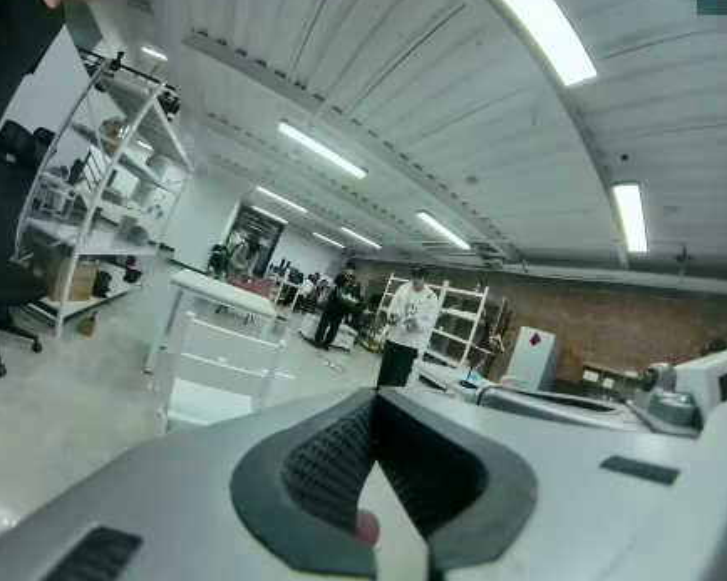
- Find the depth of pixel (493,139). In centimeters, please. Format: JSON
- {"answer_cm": 201.4}
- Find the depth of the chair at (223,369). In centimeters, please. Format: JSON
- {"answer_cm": 85.4}
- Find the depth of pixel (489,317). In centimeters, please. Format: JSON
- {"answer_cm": 438.0}
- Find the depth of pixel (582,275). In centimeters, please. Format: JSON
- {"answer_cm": 304.6}
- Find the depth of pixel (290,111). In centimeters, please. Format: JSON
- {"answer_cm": 269.2}
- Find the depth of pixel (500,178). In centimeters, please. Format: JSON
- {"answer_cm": 253.2}
